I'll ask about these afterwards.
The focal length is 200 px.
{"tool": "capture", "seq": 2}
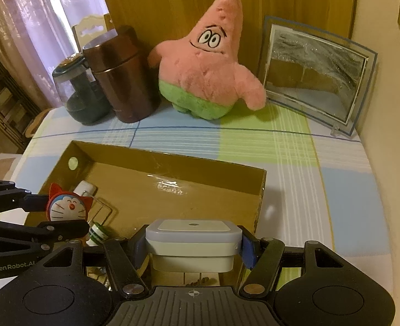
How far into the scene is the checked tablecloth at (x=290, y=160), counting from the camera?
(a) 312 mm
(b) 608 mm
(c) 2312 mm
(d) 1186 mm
a
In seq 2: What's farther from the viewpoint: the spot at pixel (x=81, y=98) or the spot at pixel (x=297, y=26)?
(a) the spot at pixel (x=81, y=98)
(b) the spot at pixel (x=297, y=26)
a
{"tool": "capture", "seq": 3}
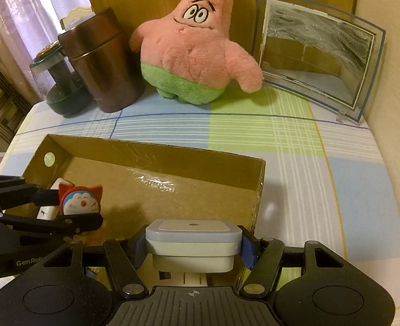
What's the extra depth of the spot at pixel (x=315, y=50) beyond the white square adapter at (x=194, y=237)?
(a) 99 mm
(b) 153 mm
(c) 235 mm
b
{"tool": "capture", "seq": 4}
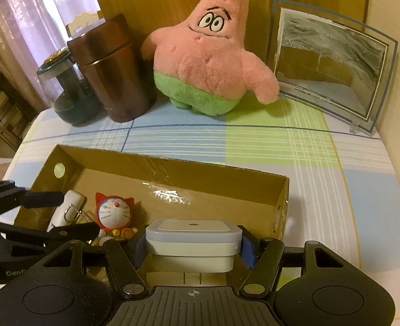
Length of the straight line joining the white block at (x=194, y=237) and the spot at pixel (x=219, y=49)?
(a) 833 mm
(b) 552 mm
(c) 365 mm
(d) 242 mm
d
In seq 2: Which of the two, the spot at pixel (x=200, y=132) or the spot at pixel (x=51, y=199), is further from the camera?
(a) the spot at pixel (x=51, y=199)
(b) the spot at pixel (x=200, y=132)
b
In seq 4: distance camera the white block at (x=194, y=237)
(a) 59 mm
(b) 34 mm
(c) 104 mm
c
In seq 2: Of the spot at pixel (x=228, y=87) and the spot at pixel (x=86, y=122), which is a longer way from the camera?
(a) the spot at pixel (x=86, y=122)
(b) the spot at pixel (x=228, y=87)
a
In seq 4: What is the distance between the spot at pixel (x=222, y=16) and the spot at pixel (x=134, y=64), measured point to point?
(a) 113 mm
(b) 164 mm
b
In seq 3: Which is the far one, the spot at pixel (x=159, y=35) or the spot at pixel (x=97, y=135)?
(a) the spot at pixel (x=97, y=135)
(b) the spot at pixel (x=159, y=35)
a
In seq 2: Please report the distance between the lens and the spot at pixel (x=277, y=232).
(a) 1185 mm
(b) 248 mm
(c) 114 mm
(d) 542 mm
b
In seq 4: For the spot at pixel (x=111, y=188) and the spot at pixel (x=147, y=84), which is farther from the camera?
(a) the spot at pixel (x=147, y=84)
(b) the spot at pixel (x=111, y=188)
a
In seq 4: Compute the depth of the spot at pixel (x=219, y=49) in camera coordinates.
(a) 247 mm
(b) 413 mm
a
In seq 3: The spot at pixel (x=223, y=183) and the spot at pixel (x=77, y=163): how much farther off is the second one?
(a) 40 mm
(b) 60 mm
b
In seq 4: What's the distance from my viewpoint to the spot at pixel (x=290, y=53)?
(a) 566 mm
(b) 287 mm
b
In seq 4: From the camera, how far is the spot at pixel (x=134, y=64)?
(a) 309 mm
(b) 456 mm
a
